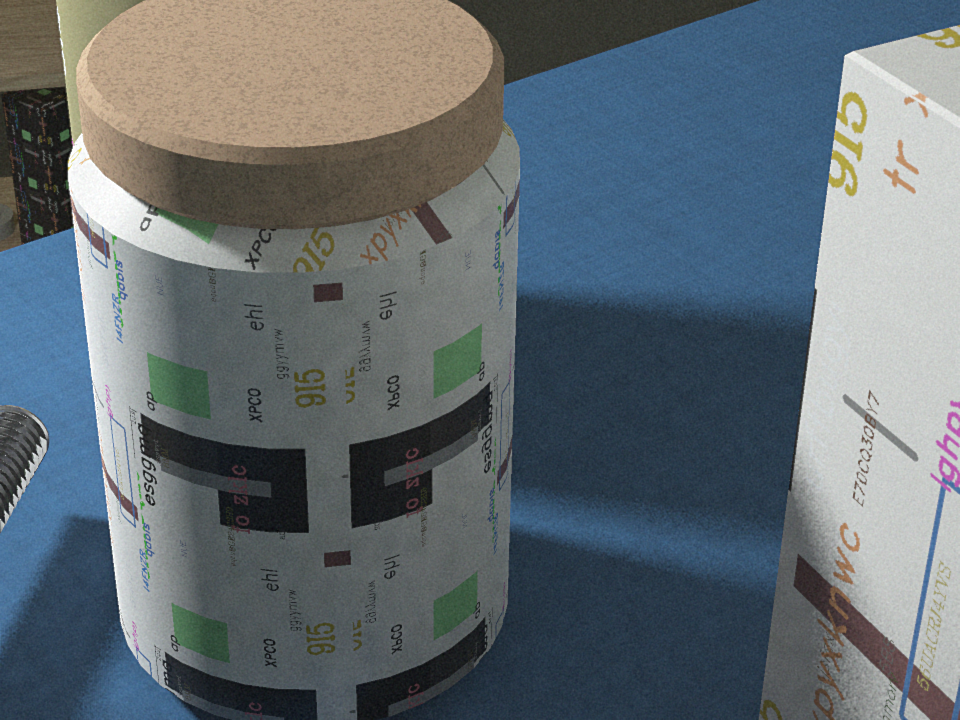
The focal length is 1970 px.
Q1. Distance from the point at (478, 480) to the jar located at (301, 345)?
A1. It's about 5.4 cm.

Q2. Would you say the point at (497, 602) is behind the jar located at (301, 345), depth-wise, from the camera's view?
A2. Yes

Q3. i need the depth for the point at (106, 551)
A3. Roughly 42.6 cm.

